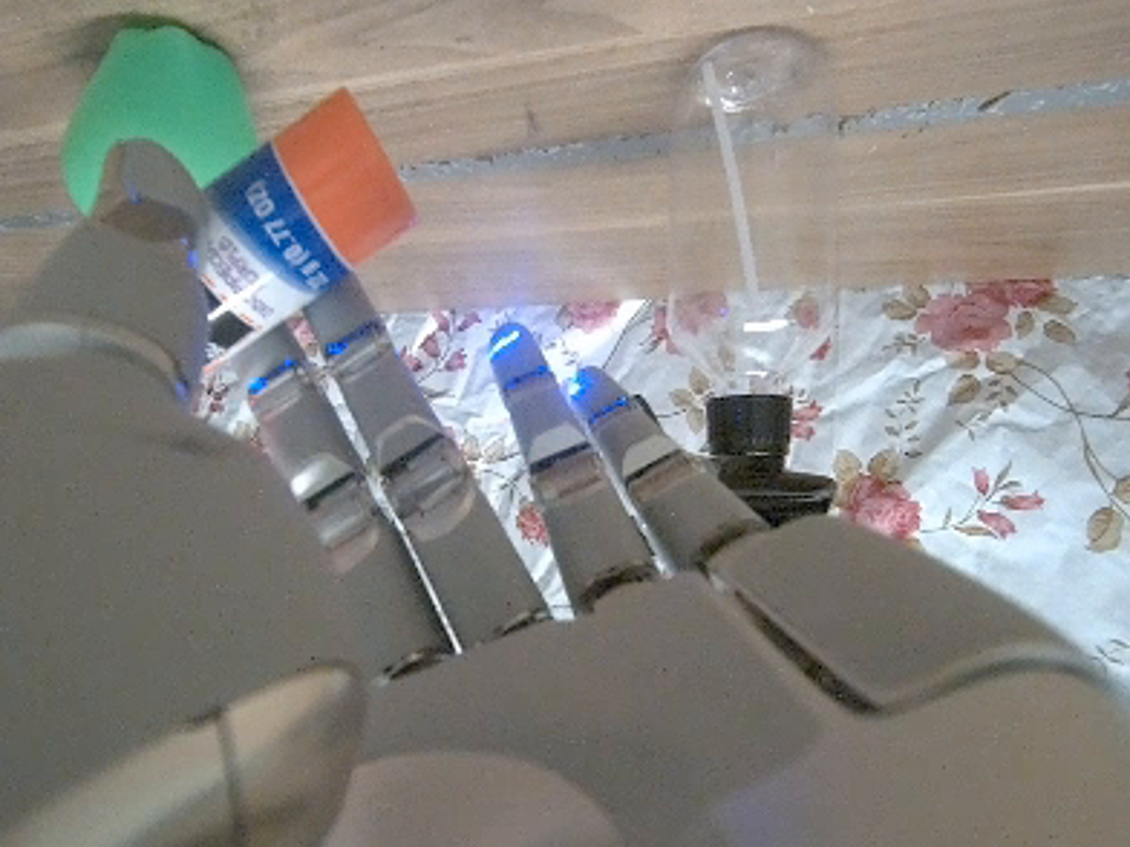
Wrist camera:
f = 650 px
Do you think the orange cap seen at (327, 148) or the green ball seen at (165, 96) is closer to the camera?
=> Between the green ball seen at (165, 96) and the orange cap seen at (327, 148), the nearer to the camera turns out to be the orange cap.
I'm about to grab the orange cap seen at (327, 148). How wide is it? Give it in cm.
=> The width across the orange cap seen at (327, 148) works out to 1.8 cm.
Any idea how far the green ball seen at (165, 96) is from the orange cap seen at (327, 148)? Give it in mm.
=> The orange cap seen at (327, 148) lies at a distance from the green ball seen at (165, 96) of about 150 mm.
